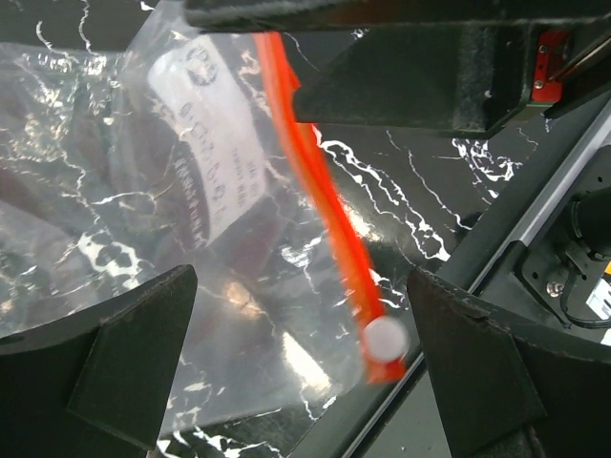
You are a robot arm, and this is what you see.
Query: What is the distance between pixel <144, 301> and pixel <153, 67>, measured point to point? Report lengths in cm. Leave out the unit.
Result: 24.1
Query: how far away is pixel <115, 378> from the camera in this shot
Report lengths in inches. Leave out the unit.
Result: 3.5
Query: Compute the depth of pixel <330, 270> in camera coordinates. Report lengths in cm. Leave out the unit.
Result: 28.5
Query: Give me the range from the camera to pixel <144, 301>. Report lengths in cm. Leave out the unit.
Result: 10.4
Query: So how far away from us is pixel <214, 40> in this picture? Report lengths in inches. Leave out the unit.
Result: 11.8
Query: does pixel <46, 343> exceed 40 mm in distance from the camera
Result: Yes.
